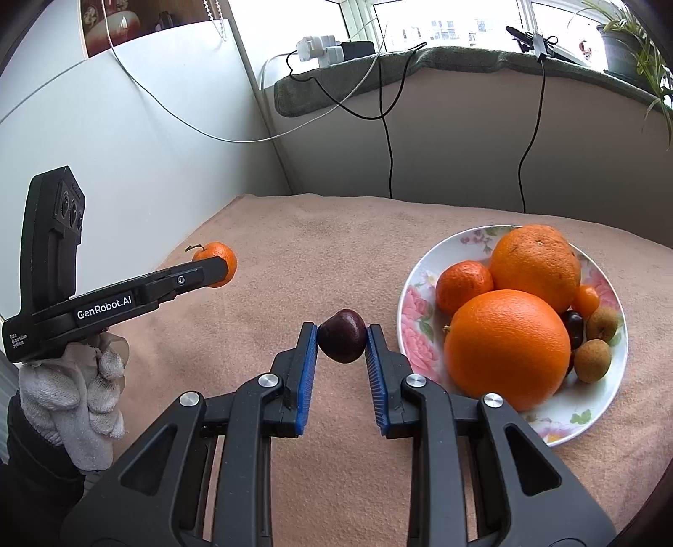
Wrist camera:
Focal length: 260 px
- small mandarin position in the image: x=462, y=286
